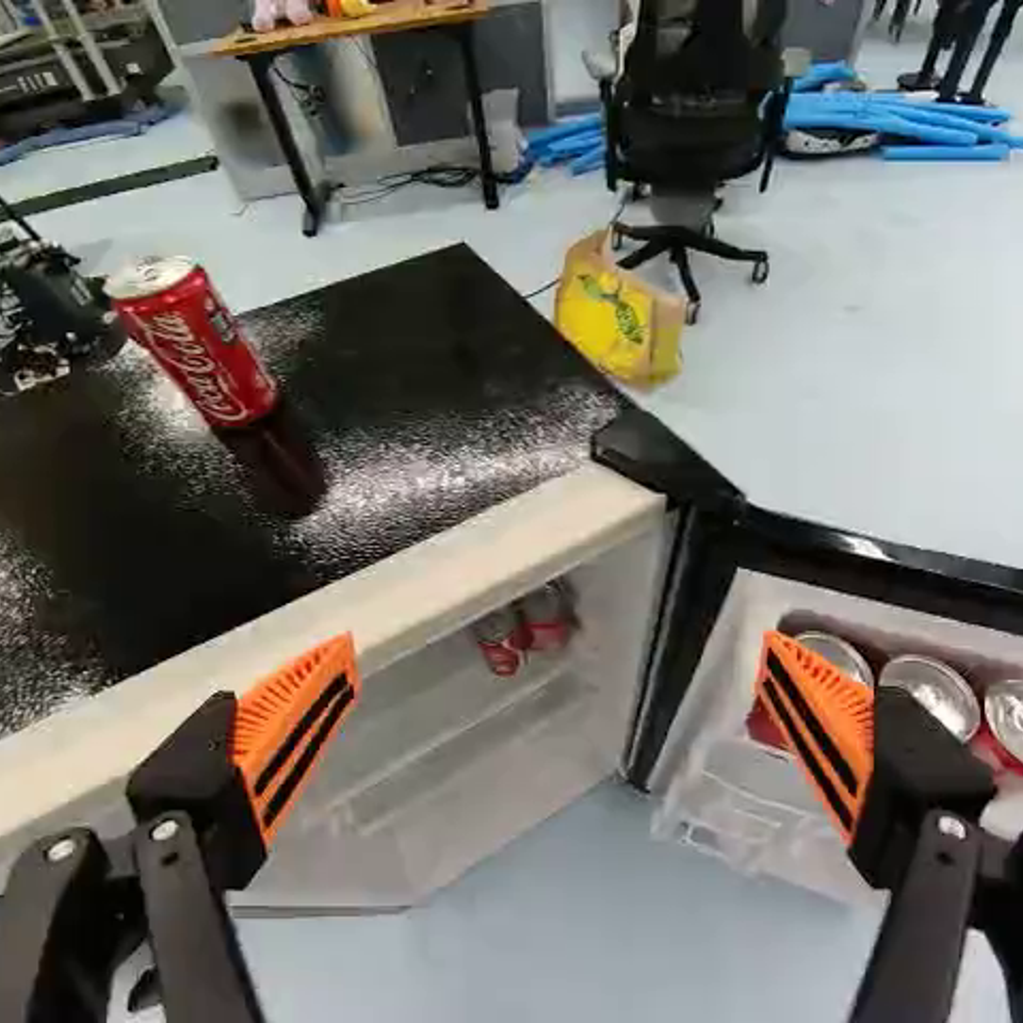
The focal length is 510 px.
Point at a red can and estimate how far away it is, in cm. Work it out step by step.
Location: (165, 299)
Edges: (161, 362), (232, 318)
Size in pixels = sqrt((232 - 161)**2 + (362 - 318)**2) = 84 px
Real size ~ 5.1 cm
Distance from the camera = focal length * real size / size in pixels = 510 * 5.1 / 84 = 31.0 cm
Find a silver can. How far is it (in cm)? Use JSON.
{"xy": [938, 687], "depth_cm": 29.8}
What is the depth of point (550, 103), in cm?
258.7
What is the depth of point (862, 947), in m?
0.778
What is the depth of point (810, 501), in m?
1.302
